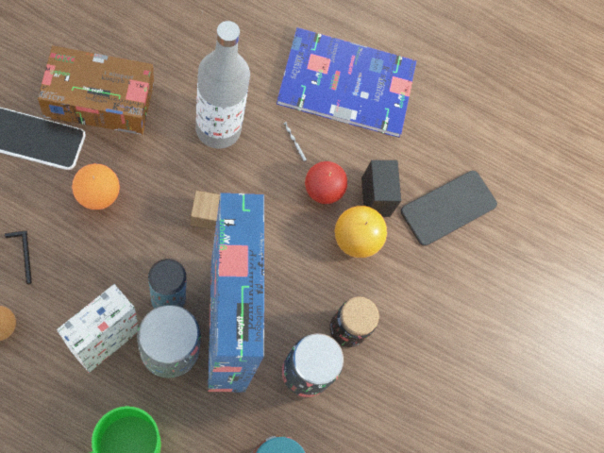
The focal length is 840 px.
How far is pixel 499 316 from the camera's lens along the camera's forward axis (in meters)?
1.373

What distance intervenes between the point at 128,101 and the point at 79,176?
144mm

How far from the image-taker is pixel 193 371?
1.277m

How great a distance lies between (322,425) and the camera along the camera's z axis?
1.277 metres

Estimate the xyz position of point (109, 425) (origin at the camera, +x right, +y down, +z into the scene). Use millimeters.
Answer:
(-279, 288, 1222)

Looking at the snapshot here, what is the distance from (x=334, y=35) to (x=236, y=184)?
0.338m

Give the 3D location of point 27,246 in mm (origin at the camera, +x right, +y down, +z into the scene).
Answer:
(-421, 31, 1298)

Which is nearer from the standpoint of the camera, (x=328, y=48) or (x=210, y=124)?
(x=210, y=124)

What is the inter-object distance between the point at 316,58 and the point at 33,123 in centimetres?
48.6

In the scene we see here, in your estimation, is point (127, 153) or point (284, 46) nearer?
point (127, 153)

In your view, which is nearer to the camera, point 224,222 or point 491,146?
point 224,222

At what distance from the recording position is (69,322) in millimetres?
1117

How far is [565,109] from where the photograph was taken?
1518 millimetres

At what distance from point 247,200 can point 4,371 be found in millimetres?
481

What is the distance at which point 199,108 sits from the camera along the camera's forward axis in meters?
1.303

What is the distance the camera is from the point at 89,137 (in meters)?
1.375

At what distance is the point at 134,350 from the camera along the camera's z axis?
1.275 meters
